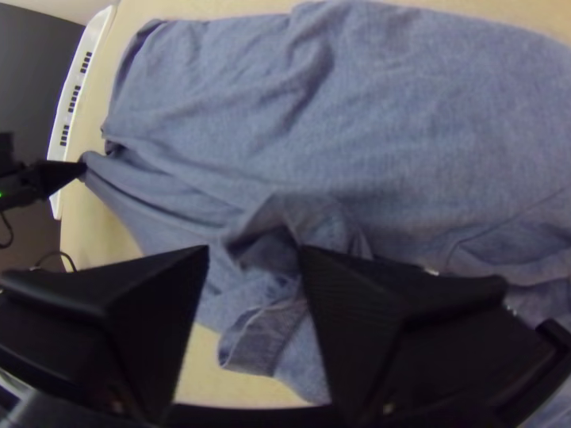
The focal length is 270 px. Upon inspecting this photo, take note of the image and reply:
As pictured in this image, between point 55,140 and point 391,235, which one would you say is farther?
point 55,140

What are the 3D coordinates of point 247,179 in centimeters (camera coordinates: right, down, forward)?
(-2.4, -2.2, 17.0)

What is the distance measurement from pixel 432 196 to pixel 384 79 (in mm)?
68

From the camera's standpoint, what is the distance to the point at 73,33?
2.741 feet

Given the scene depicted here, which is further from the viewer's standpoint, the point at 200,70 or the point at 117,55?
the point at 117,55

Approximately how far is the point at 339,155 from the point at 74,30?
1.565m

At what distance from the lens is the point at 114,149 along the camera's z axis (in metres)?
0.266

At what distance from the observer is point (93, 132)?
1.225 ft

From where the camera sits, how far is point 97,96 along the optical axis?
37.4cm

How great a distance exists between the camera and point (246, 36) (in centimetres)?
18.6

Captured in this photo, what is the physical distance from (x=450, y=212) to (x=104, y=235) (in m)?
0.417

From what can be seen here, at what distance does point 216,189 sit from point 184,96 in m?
0.096

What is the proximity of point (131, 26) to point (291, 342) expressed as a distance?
0.496 metres

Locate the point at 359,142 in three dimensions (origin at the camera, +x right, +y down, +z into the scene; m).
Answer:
(0.040, -0.037, 0.138)

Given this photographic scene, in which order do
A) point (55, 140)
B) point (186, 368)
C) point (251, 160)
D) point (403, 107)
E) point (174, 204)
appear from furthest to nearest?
point (55, 140) → point (186, 368) → point (174, 204) → point (251, 160) → point (403, 107)

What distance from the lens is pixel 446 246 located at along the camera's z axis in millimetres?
118

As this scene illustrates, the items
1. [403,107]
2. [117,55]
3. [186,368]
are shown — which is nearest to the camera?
[403,107]

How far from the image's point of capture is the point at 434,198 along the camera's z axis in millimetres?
119

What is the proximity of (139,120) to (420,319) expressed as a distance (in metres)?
0.278

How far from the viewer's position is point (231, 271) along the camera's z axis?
0.171 m

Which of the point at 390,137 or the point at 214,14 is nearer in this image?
the point at 390,137

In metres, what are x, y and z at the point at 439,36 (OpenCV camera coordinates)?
(0.098, -0.102, 0.119)

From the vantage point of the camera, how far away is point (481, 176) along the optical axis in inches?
4.53
